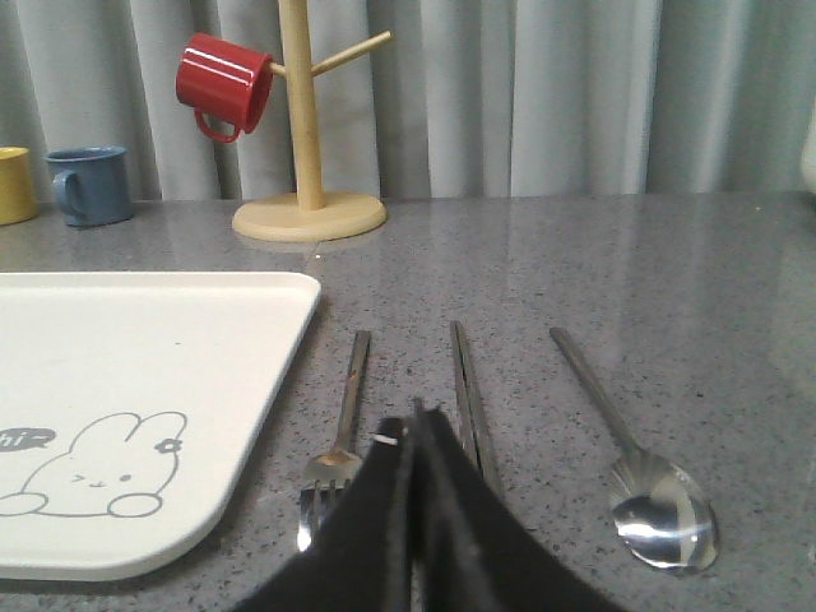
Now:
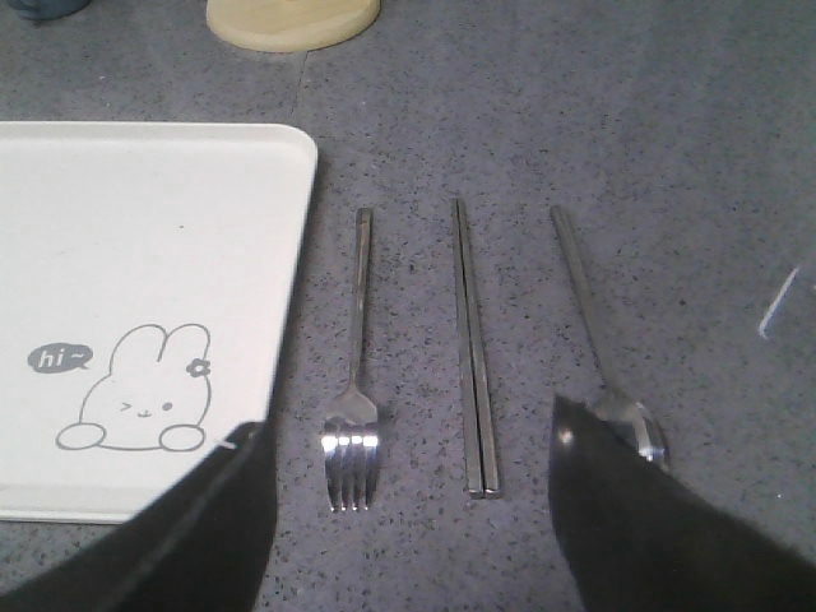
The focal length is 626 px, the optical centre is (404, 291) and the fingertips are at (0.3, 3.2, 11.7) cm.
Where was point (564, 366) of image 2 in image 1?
[578, 445]
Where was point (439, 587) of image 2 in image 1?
out of view
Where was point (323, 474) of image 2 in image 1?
[295, 541]
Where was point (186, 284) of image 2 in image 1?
[172, 383]
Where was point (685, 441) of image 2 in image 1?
[731, 509]
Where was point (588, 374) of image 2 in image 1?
[607, 451]
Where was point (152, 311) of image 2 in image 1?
[130, 403]
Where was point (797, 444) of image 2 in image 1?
out of view
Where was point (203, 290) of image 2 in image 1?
[188, 386]
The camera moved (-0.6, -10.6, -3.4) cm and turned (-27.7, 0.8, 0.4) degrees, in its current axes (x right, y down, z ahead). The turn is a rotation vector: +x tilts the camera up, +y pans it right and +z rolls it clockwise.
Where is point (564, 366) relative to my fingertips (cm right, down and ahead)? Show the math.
In image 1: (578, 445)
Lens distortion: small
Corrected for the turn = (578, 445) rotated by (27.7, -0.8, -0.4) degrees = (569, 135)
Disparity in y = 135 − 366 = -231 px
Pixels from centre = 135 − 291 = -156 px
Depth = (focal length × move down − pixels from centre × move ahead) ÷ disparity = (626 × (-10.6) − (-156) × (-3.4)) ÷ (-231) = (-6635.6 − 530.4) ÷ (-231) = -7166 ÷ (-231) = 31.0 cm
Right of the camera = (x − centre x) × depth ÷ focal length = (564 − 404) × 31.0 ÷ 626 = 7.9 cm
Down from the camera = (y − centre y) × depth ÷ focal length = (366 − 291) × 31.0 ÷ 626 = 3.7 cm
From the fingertips = (right, down, depth) − fingertips = (7.9, 3.7, 31.0) − (0.3, 3.2, 11.7) = (7.6, 0.5, 19.3) cm
Between the fingers? no
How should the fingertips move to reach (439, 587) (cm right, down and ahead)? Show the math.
In image 1: out of view, so can't triangulate
Depth by eye ≈ 24.6 cm
Right of the camera = (x − centre x) × depth ÷ focal length = (439 − 404) × 24.6 ÷ 626 = 1.4 cm
Down from the camera = (y − centre y) × depth ÷ focal length = (587 − 291) × 24.6 ÷ 626 = 11.6 cm
From the fingertips = (right, down, depth) − fingertips = (1.4, 11.6, 24.6) − (0.3, 3.2, 11.7) = (1.1, 8.4, 12.9) cm
Between the fingers? no
